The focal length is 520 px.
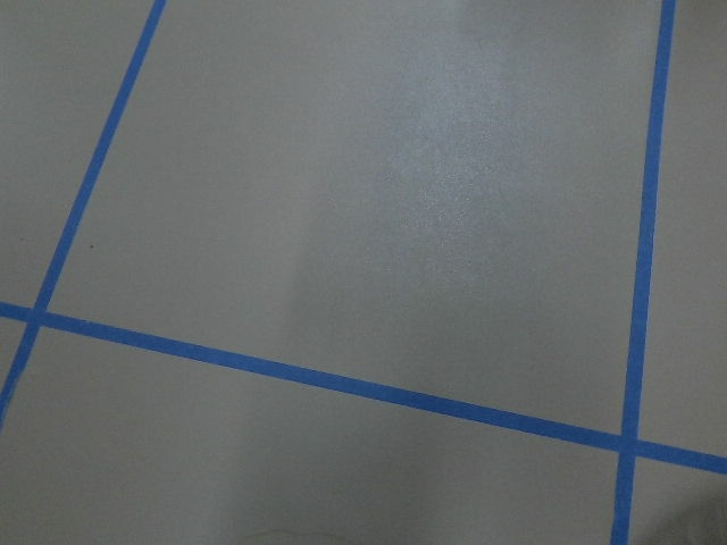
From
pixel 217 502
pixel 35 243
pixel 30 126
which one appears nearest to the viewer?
pixel 217 502

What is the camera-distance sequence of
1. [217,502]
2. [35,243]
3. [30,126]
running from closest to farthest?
1. [217,502]
2. [35,243]
3. [30,126]

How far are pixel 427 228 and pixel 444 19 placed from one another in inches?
6.95

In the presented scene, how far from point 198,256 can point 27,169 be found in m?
0.154

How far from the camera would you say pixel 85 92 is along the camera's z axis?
412 millimetres

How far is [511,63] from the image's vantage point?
1.318ft

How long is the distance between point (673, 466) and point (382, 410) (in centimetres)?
18.2

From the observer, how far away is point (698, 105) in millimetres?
385

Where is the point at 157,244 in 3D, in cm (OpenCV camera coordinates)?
(-14.8, -1.9, 37.6)

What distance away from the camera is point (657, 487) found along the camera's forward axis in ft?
1.045

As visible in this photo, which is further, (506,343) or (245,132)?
(245,132)

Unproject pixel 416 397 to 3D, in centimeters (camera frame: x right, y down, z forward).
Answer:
(3.4, 8.3, 34.0)

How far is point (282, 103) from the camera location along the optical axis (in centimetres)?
40.2

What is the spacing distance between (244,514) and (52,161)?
0.294 meters

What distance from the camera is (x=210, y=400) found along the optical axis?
345mm

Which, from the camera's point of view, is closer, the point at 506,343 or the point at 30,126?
the point at 506,343

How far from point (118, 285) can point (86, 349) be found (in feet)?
0.156

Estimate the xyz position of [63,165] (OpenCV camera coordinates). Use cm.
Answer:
(-22.8, -8.0, 39.6)

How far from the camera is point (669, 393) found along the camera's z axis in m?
0.333

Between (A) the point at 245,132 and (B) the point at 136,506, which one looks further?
(A) the point at 245,132

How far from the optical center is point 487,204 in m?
0.372

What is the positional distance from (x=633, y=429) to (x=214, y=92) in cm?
38.0

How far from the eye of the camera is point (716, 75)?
39.0 cm
